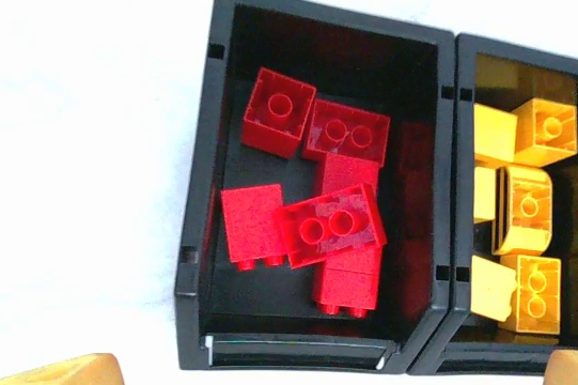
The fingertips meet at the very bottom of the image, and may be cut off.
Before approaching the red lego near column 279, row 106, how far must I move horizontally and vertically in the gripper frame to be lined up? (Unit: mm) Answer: Left: 28 mm; up: 26 mm
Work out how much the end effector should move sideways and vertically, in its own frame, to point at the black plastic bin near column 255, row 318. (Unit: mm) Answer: Left: 42 mm; down: 84 mm
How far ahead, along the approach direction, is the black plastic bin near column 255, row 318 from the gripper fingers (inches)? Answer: 4.8 in
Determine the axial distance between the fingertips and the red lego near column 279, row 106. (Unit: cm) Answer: 16.4 cm
